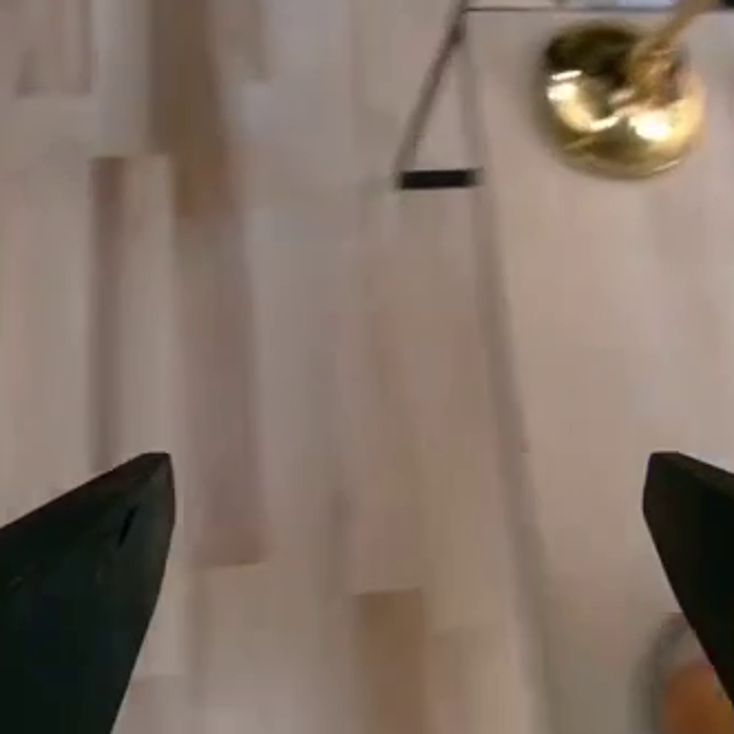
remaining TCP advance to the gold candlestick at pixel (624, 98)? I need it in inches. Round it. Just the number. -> 7
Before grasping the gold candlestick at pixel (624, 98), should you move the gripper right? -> Yep.
